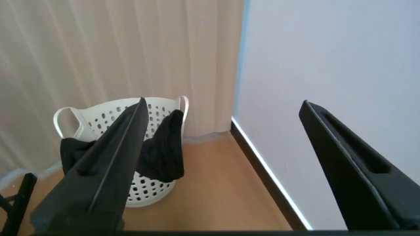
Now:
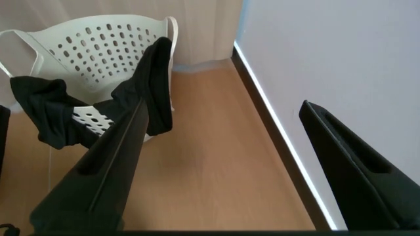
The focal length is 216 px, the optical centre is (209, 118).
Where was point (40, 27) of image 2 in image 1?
[86, 107]
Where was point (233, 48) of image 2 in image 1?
[231, 122]
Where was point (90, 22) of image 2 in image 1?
[121, 103]
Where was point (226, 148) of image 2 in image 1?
[230, 207]
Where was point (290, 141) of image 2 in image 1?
[288, 195]
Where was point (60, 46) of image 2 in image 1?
[96, 120]
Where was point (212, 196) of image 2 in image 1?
out of view
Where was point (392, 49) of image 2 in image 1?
[335, 104]
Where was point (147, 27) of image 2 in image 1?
[164, 105]
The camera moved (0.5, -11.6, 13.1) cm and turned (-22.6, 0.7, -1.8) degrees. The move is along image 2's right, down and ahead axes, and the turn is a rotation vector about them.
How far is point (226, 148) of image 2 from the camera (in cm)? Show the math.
Match in image 1: (230, 207)
Lens distortion: small
Corrected for the turn = (230, 207) rotated by (22.6, -0.7, 1.8) degrees = (225, 118)
Disparity in y = 118 - 148 = -30 px
Pixels from centre = 118 - 118 = 0 px
Depth = (focal length * move down - pixels from centre * move ahead) / disparity = (216 * (-11.6) - 0 * 13.1) / (-30) = (-2505.6 - 0) / (-30) = -2505.6 / (-30) = 83.5 cm
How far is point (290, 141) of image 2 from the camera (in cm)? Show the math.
Match in image 1: (288, 195)
Lens distortion: small
Corrected for the turn = (288, 195) rotated by (22.6, -0.7, 1.8) degrees = (279, 109)
Disparity in y = 109 - 141 = -32 px
Pixels from centre = 109 - 118 = -9 px
Depth = (focal length * move down - pixels from centre * move ahead) / disparity = (216 * (-11.6) - (-9) * 13.1) / (-32) = (-2505.6 - (-117.9)) / (-32) = -2387.7 / (-32) = 74.6 cm
